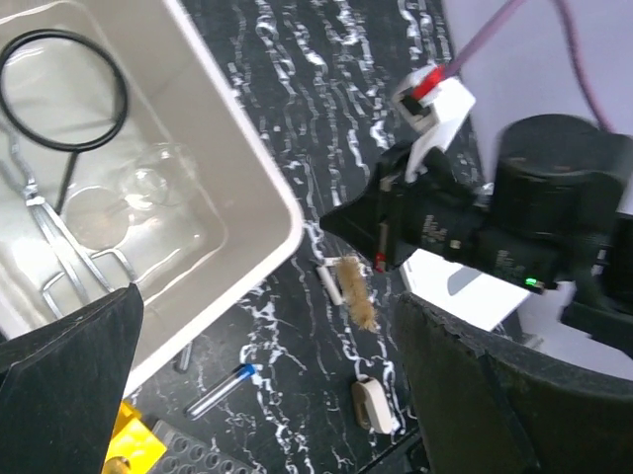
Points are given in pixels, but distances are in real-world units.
Q: How far is it from pixel [292, 429] over to pixel [364, 349]?
A: About 14.2 cm, straight-line.
Q: does pixel [272, 336] sit further than 85 cm away from the lens
Yes or no?
A: No
Q: What distance separates pixel [209, 217] from the camera?
A: 42.8 cm or so.
Q: What's the depth to pixel [202, 247]?
A: 43.4 cm, roughly.
Q: So how far away from us is pixel [532, 405] in this picture?
A: 7.2 cm.
Q: need distance pixel [532, 405] to pixel [202, 247]
A: About 39.3 cm apart.
